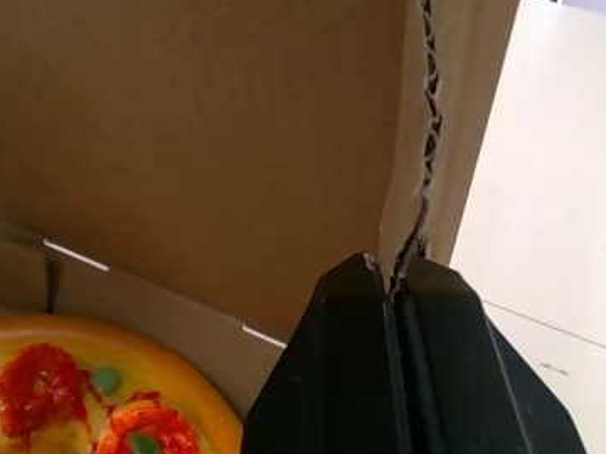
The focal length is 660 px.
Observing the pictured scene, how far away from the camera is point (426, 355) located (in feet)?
0.23

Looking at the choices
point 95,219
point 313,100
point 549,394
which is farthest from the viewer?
point 95,219

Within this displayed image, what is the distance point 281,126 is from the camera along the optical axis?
0.13m

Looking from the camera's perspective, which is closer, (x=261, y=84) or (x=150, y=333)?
(x=261, y=84)

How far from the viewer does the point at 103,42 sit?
135mm

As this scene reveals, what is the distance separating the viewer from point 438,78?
0.255ft

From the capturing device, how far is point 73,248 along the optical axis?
254 mm

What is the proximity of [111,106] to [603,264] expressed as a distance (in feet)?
0.94

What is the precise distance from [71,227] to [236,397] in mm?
84

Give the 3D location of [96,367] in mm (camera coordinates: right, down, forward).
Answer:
(-73, 50, 237)

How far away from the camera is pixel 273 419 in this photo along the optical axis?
6.6 centimetres

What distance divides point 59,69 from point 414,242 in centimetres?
10.3

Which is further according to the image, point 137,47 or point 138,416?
point 138,416

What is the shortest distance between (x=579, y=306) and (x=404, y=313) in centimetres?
28.0

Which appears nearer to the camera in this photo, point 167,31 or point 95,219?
point 167,31

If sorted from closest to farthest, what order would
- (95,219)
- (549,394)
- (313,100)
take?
1. (549,394)
2. (313,100)
3. (95,219)

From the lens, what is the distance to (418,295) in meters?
0.08

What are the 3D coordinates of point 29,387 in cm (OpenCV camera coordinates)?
(-9.3, 5.5, 22.9)

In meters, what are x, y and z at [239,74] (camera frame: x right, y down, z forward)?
(-0.012, -0.029, 0.123)

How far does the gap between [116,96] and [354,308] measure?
0.10 meters

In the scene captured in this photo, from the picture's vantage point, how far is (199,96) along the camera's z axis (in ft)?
0.44

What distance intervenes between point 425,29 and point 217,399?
0.601 feet

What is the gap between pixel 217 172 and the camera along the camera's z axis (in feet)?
0.50
